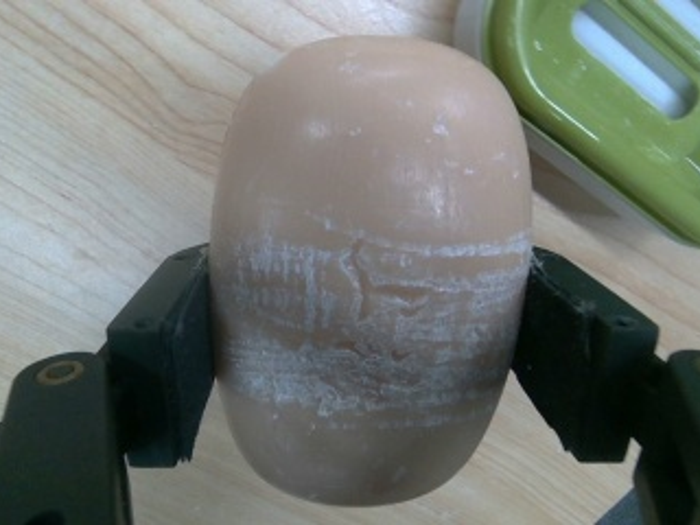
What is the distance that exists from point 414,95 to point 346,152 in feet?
0.040

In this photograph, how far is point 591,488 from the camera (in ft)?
0.608

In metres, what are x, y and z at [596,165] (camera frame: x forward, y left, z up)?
(0.108, -0.055, 0.022)

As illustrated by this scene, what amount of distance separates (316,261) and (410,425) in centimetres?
3.2

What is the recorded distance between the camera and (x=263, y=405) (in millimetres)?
78

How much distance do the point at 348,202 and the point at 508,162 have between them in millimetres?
26

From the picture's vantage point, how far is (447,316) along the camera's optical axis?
0.238ft

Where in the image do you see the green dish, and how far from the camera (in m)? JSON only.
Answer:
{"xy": [637, 121], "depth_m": 0.128}

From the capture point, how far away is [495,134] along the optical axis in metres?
0.070

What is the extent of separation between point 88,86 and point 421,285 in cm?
10.5

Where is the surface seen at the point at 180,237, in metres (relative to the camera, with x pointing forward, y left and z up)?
(0.136, 0.049, 0.007)

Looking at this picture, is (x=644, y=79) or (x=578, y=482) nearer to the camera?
(x=644, y=79)

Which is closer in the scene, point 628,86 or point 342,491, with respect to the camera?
point 342,491

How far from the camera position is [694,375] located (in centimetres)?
6.5

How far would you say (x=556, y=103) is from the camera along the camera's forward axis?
9.9 centimetres

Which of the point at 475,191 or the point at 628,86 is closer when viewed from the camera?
the point at 475,191

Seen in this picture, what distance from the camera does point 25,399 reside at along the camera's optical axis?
0.059 m

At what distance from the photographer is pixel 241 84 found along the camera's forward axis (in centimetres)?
12.4
